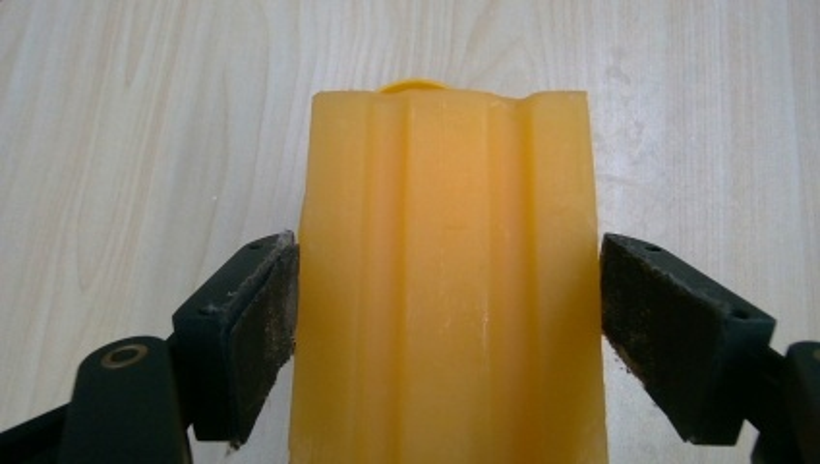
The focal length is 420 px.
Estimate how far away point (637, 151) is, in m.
0.190
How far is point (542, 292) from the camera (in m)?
0.096
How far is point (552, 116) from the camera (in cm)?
10.3
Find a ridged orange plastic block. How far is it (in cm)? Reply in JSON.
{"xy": [447, 376], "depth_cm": 9.3}
